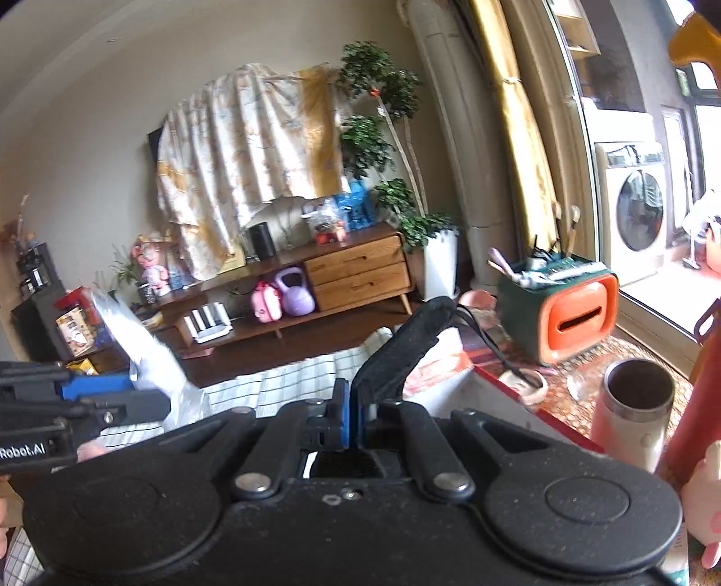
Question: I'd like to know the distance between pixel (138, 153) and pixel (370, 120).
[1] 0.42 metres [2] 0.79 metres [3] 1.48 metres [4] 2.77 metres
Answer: 3

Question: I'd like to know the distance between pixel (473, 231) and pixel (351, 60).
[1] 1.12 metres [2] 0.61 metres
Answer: 1

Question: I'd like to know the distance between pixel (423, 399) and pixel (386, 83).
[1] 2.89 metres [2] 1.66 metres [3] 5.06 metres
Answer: 2

